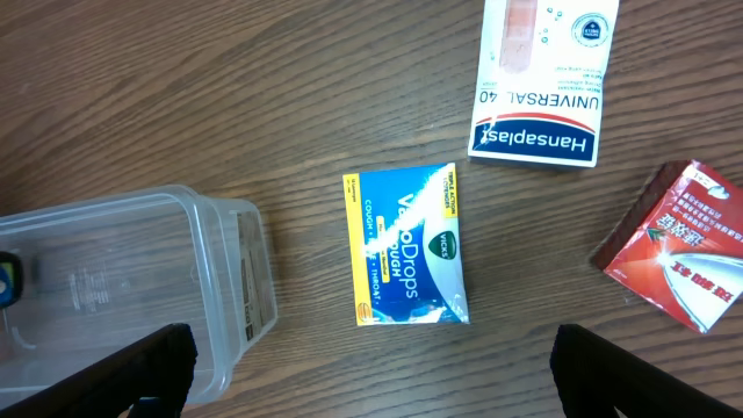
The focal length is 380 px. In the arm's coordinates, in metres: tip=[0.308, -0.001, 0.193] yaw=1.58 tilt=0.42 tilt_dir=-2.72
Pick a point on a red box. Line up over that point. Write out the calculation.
Red box: pixel (669, 253)
Going straight down, the gripper lands at: (412, 246)
Gap right in the image: about 0.159 m
Gap up in the image: about 0.001 m
Image right, in the arm's axes = (cos(yaw), sin(yaw)) = (cos(1.58), sin(1.58)) = (-0.009, 1.000)
Image up, in the arm's axes = (-sin(yaw), cos(yaw)) = (-1.000, -0.009)
Move = gap right * image right + gap up * image up = 0.159 * (-0.009, 1.000) + 0.001 * (-1.000, -0.009) = (-0.002, 0.159) m
Goal = tip + move = (0.308, -0.001) + (-0.002, 0.159) = (0.306, 0.158) m
Length of the move = sqrt((-0.002)^2 + 0.159^2) = 0.159 m
Already lined up (within 0.02 m)? 0.159 >= 0.02, so no
